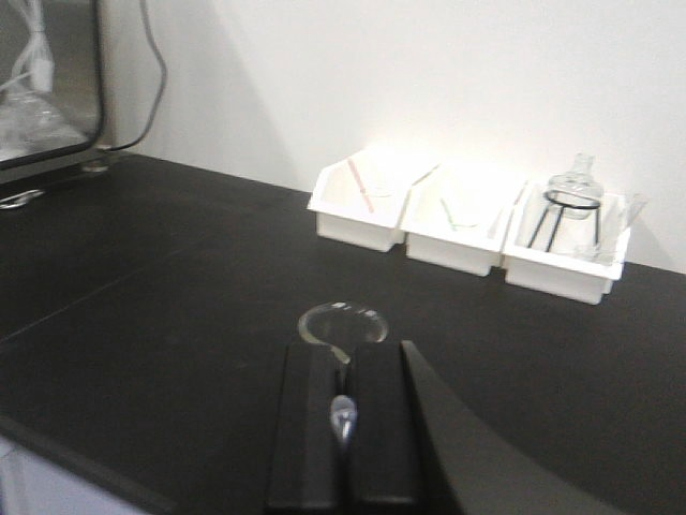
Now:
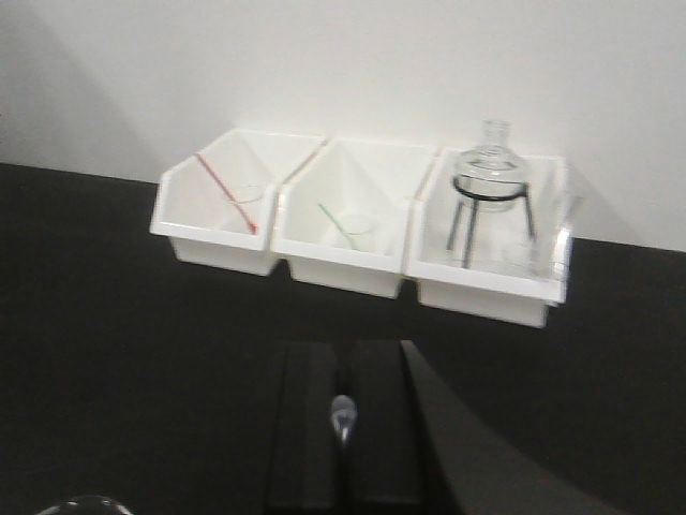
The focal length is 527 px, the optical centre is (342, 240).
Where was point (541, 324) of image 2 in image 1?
[597, 302]
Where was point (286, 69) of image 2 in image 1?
[414, 108]
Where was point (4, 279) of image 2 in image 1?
[195, 228]
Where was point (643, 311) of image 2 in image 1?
[676, 308]
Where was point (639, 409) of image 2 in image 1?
[671, 355]
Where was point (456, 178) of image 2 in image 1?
[547, 192]
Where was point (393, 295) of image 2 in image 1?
[485, 273]
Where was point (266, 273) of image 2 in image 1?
[386, 250]
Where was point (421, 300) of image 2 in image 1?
[507, 278]
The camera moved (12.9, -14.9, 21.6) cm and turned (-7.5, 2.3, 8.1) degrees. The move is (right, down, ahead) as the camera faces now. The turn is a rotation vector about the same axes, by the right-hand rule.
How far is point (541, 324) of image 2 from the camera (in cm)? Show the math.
In image 1: (597, 302)
Lens distortion: small
Without the rotation = (597, 302) rotated by (7.5, -2.3, -8.1) degrees = (572, 198)
Shift in y = 198 - 324 = -126 px
Pixels from centre = 198 - 240 = -42 px
Depth = (focal length × move down - pixels from centre × move ahead) / shift = (527 × (-14.9) - (-42) × 21.6) / (-126) = (-7852.3 - (-907.2)) / (-126) = -6945.1 / (-126) = 55.1 cm
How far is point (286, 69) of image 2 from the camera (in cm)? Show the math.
In image 1: (414, 108)
Lens distortion: small
Without the rotation = (414, 108) rotated by (7.5, -2.3, -8.1) degrees = (370, 25)
Shift in x = 370 - 286 = 84 px
Pixels from centre = 370 - 342 = 28 px
Depth = (focal length × move right - pixels from centre × move ahead) / shift = (527 × 12.9 - 28 × 21.6) / 84 = (6798.3 - 604.8) / 84 = 6193.5 / 84 = 73.7 cm
